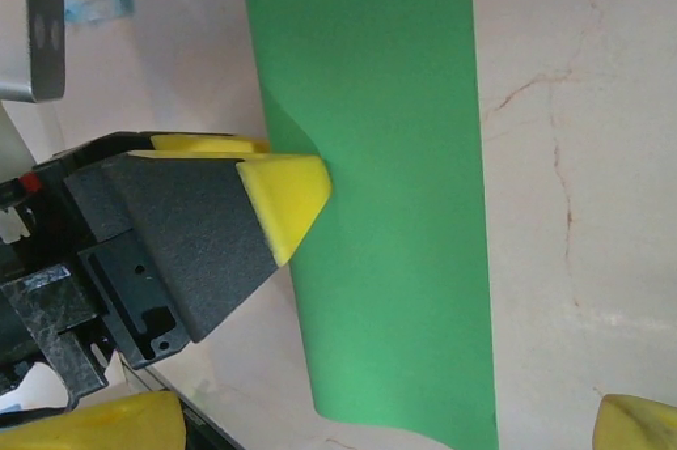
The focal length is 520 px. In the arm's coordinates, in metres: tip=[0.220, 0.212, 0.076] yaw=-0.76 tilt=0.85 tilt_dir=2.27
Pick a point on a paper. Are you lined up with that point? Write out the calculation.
Paper: pixel (360, 4)
Going straight down, the gripper lands at: (578, 301)
Error right in the picture ≈ -0.087 m
Error up in the picture ≈ 0.073 m
Picture right, in the arm's axes = (cos(yaw), sin(yaw)) = (cos(-0.76), sin(-0.76)) = (0.725, -0.689)
Picture up, in the arm's axes = (-sin(yaw), cos(yaw)) = (0.689, 0.725)
Move = error right · picture right + error up · picture up = -0.087 · (0.725, -0.689) + 0.073 · (0.689, 0.725) = (-0.013, 0.113) m
New position = tip + move = (0.220, 0.212) + (-0.013, 0.113) = (0.207, 0.325) m
Length of the move = √((-0.013)² + 0.113²) = 0.114 m
Lined up (within 0.02 m)? 0.114 ≥ 0.02, so no
